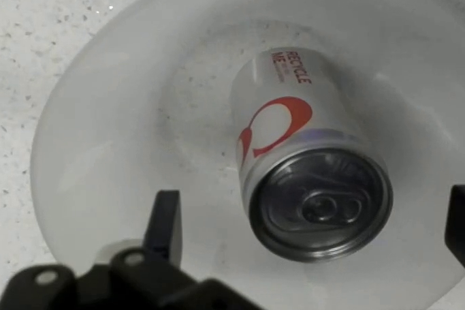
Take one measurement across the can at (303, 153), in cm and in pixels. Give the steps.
Real size ~ 4.8 cm
Opposite edges: (240, 178), (362, 131)
Apparent size = sqrt((362 - 240)**2 + (178 - 131)**2) = 131 px
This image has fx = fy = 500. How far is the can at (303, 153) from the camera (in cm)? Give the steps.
Distance = focal length * real size / apparent size = 500 * 4.8 / 131 = 18.3 cm
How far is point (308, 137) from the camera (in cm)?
17.8
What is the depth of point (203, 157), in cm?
29.6
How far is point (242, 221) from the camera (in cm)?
30.6
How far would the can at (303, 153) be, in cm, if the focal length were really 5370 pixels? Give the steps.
Distance = focal length * real size / apparent size = 5370 * 4.8 / 131 = 196.8 cm
